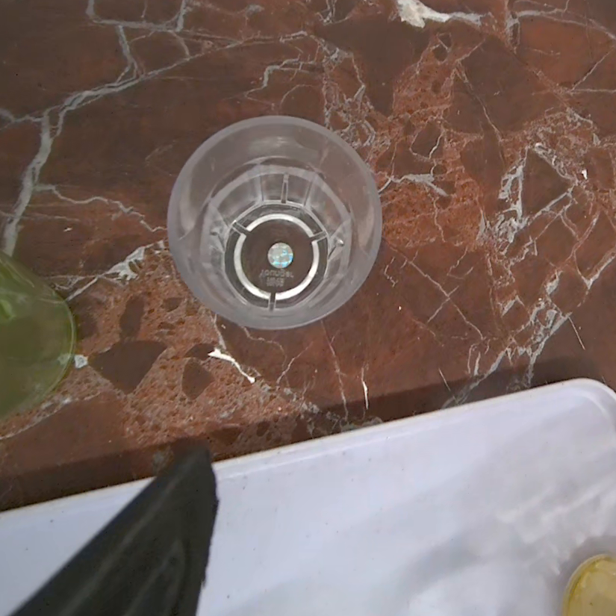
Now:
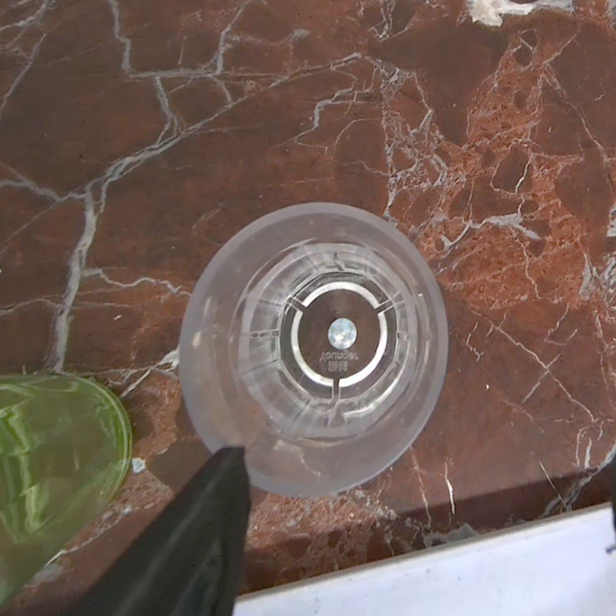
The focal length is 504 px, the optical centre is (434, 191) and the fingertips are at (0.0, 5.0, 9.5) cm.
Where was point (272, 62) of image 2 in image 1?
[228, 28]
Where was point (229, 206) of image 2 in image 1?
[182, 143]
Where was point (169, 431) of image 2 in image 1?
[112, 332]
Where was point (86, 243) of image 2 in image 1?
[41, 162]
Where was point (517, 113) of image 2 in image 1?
[433, 97]
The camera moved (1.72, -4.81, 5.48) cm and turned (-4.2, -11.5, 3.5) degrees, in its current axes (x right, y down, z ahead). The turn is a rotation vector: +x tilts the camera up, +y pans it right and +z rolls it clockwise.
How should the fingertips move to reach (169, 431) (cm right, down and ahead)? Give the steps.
Match in image 1: (112, 332)
Lens distortion: small
Without the rotation = (112, 332) rotated by (4.2, 11.5, -3.5) degrees = (251, 296)
Disparity in y = 296 - 431 = -135 px
Pixels from centre = 296 - 191 = 105 px
Depth = (focal length * move down - pixels from centre * move ahead) / disparity = (504 * (-4.81) - 105 * 5.48) / (-135) = (-2424.24 - 575.4) / (-135) = -2999.64 / (-135) = 22.2 cm
Right of the camera: about -11.7 cm
Down from the camera: about 9.9 cm
Offset = (right, down, depth) - fingertips = (-11.7, 9.9, 22.2) - (0.0, 5.0, 9.5) = (-11.7, 4.9, 12.7) cm
Would the fingertips close on that exact spot? no
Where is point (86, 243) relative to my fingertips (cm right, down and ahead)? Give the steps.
Match in image 1: (41, 162)
Lens distortion: small
Without the rotation = (41, 162) rotated by (4.2, 11.5, -3.5) degrees = (180, 149)
Disparity in x = 180 - 86 = 94 px
Pixels from centre = 180 - 434 = -254 px
Depth = (focal length * move right - pixels from centre * move ahead) / disparity = (504 * 1.72 - (-254) * 5.48) / 94 = (866.88 - (-1391.92)) / 94 = 2258.8 / 94 = 24.0 cm
Right of the camera: about -16.6 cm
Down from the camera: about 2.3 cm
Offset = (right, down, depth) - fingertips = (-16.6, 2.3, 24.0) - (0.0, 5.0, 9.5) = (-16.6, -2.7, 14.5) cm
Would the fingertips close on that exact spot? no
